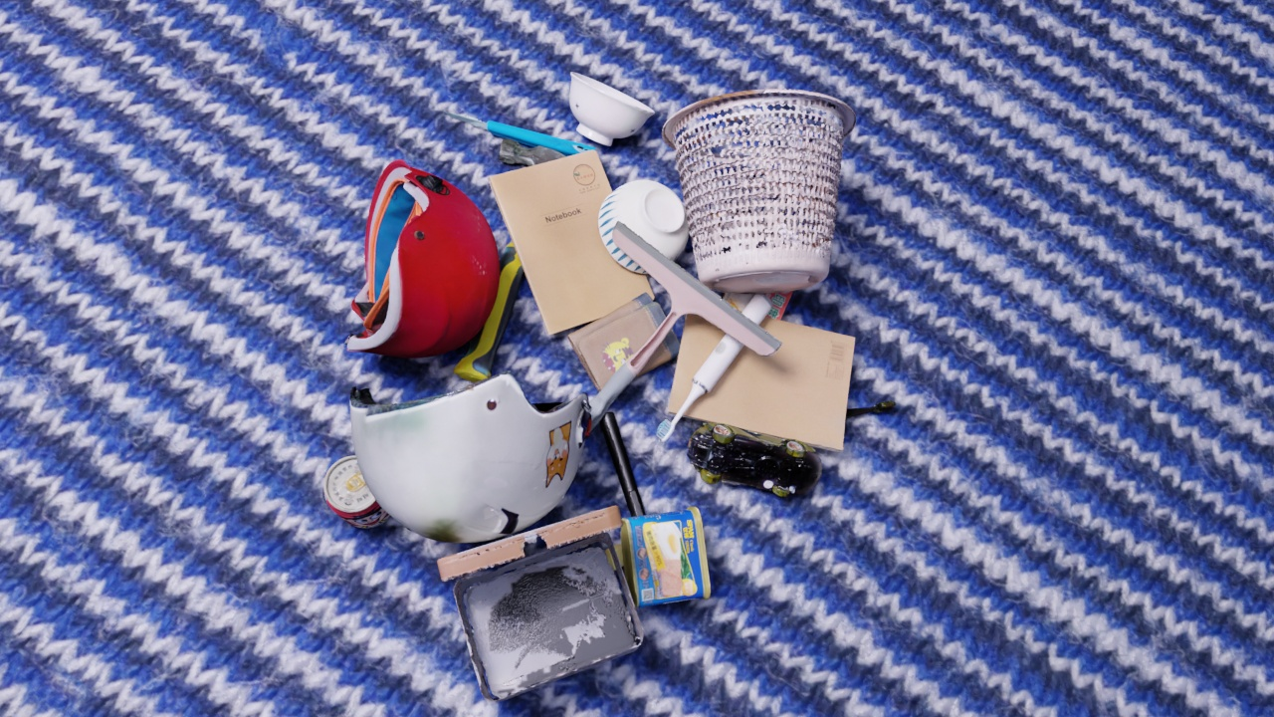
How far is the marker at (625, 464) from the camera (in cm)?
106.2
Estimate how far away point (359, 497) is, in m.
0.952
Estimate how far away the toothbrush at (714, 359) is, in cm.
107.1
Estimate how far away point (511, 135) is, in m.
1.176
